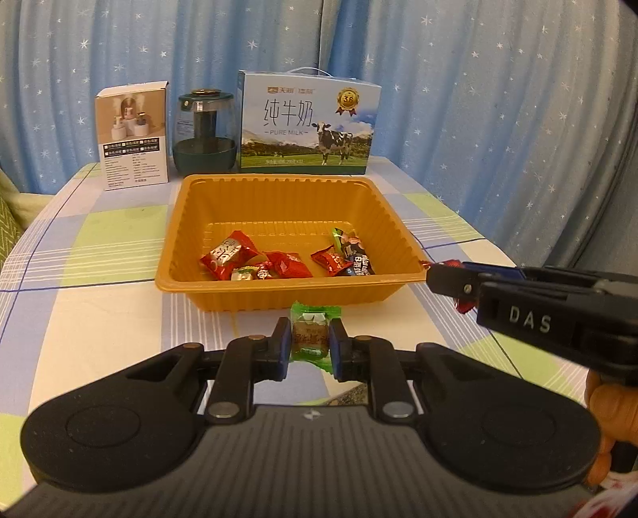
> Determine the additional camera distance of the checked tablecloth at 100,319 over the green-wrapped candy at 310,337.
10.7 centimeters
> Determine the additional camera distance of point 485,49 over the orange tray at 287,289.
33.8 centimeters
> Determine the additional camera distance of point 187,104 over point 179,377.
36.0 centimeters
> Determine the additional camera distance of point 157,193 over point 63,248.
15.3 centimeters
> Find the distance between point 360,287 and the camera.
29.0 centimeters
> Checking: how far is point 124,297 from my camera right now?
28.5 centimeters
